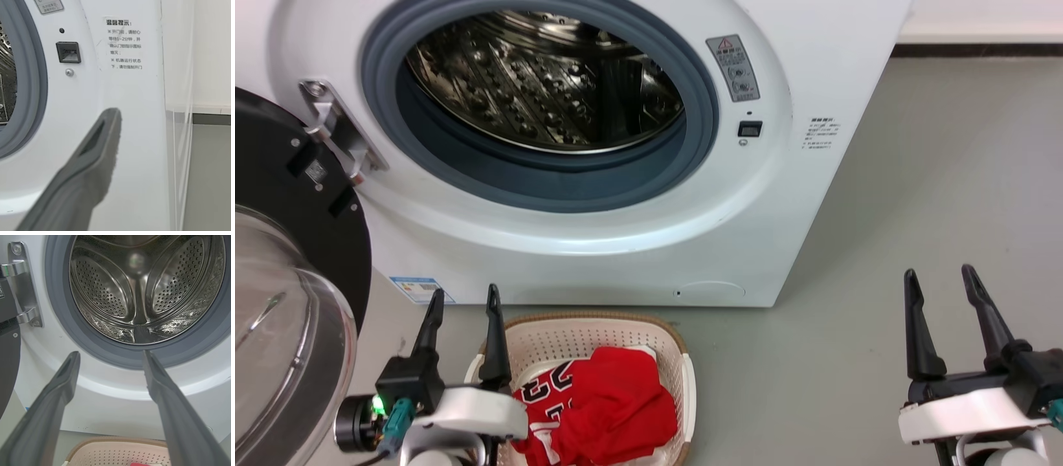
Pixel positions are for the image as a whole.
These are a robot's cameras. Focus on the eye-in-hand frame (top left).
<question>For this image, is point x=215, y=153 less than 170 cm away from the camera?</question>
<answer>Yes</answer>
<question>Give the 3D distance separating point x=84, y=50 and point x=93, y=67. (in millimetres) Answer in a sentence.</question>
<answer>Point x=84, y=50 and point x=93, y=67 sit about 20 mm from each other.</answer>
